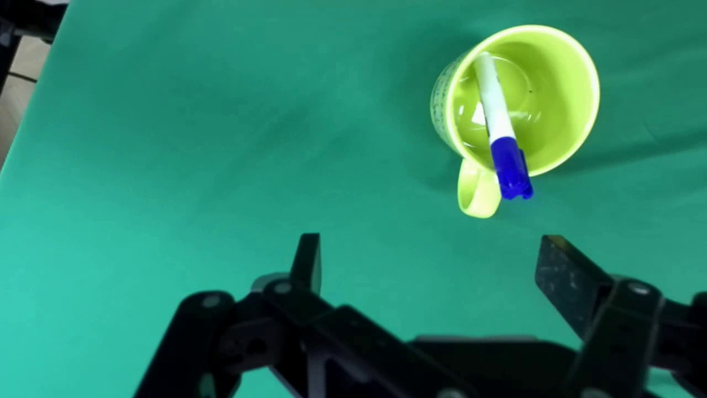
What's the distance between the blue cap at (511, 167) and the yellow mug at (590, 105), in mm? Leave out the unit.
60
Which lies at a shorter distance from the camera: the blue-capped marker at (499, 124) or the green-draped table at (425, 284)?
blue-capped marker
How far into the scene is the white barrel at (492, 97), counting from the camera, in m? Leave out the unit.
0.27
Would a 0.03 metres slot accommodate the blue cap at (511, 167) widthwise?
Yes
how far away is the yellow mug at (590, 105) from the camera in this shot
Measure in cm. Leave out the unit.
23
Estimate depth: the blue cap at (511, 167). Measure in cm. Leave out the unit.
23
